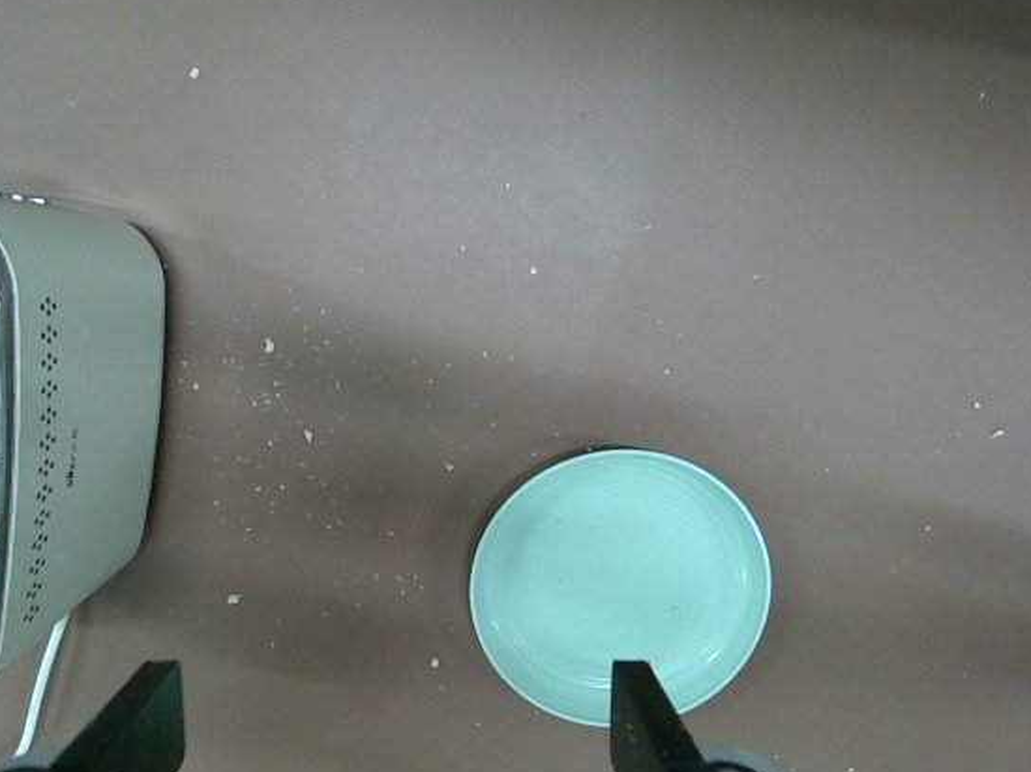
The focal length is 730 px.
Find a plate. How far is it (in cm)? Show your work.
Position in the image: (623, 553)
Endpoints: (473, 612), (768, 557)
Apparent span = √((768 − 473)² + (612 − 557)²) = 300 px
Physical span ≈ 20.0 cm
Depth = focal length × physical span ÷ apparent span = 730 × 20.0 ÷ 300 = 48.7 cm
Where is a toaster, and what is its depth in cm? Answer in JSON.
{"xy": [2, 313], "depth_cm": 30.8}
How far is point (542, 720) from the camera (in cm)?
53.0
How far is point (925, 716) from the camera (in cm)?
51.6
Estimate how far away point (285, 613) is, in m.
0.523
